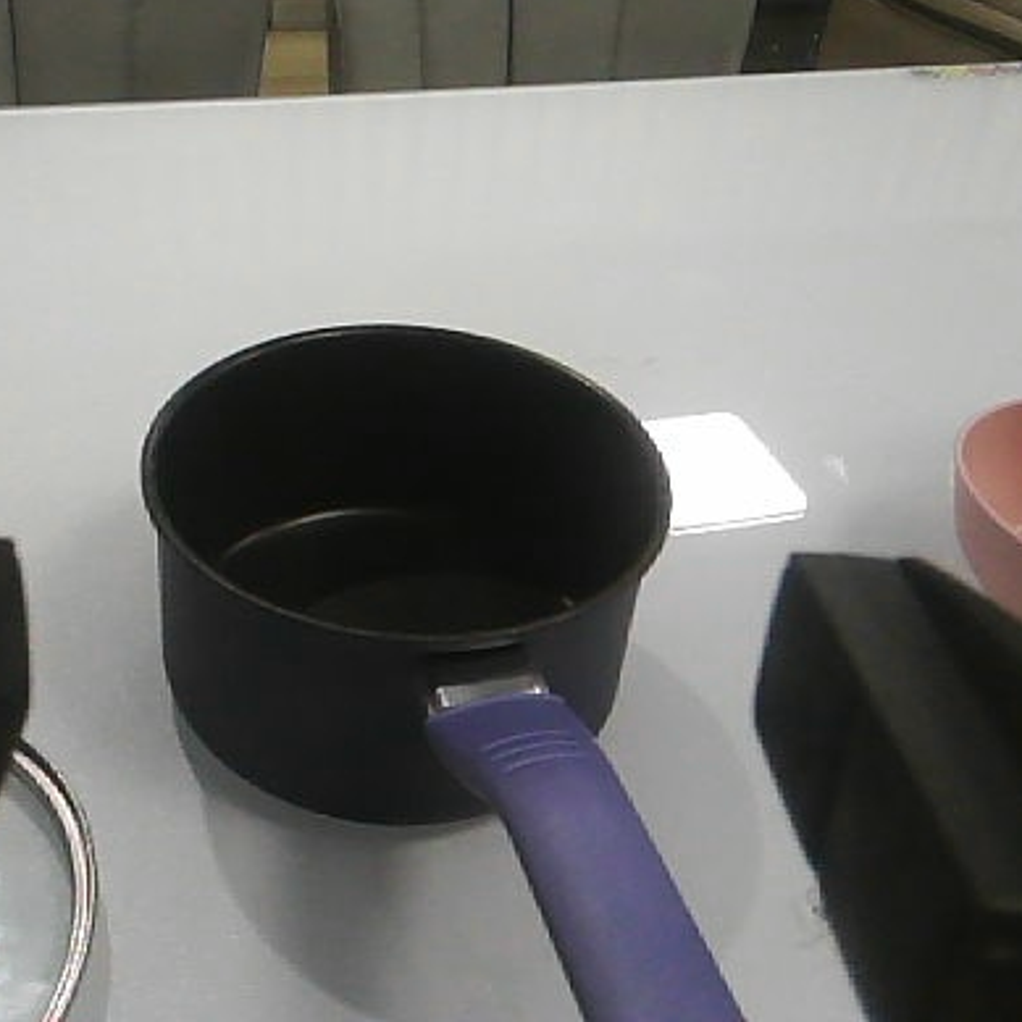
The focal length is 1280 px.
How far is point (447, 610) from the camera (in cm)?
47.3
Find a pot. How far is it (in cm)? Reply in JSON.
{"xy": [413, 516], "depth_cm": 51.2}
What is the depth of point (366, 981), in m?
0.355
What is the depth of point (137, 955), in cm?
35.8
